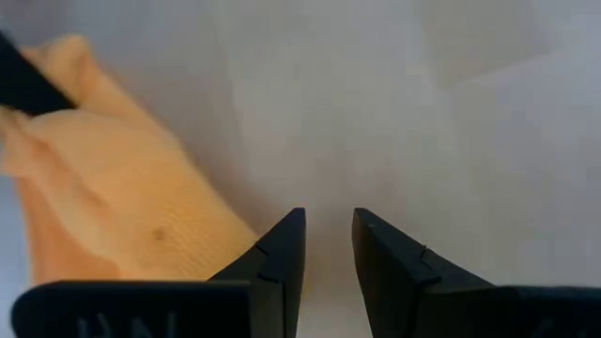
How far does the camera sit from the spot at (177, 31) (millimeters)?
170 mm
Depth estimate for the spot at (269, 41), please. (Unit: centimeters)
15.6 cm
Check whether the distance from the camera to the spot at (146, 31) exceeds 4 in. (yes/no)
Yes
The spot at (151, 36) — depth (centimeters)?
17.3 cm
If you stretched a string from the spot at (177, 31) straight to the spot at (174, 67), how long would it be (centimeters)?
2.1 cm
